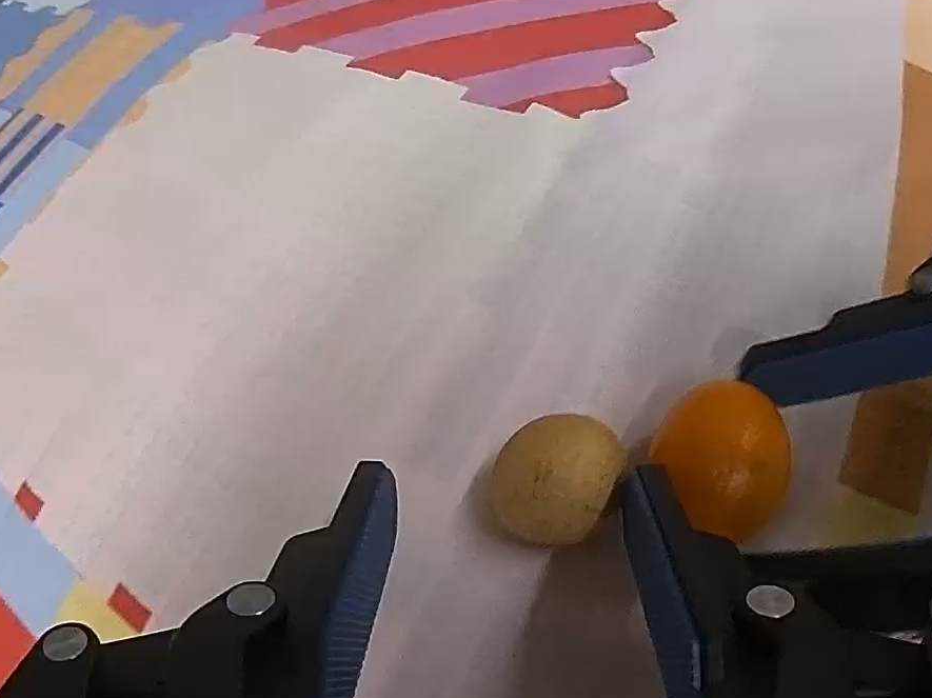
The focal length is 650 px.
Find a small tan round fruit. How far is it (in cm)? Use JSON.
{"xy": [555, 477], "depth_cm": 12.1}
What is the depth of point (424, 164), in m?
0.20
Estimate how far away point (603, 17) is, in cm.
23.6
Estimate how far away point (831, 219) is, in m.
0.18
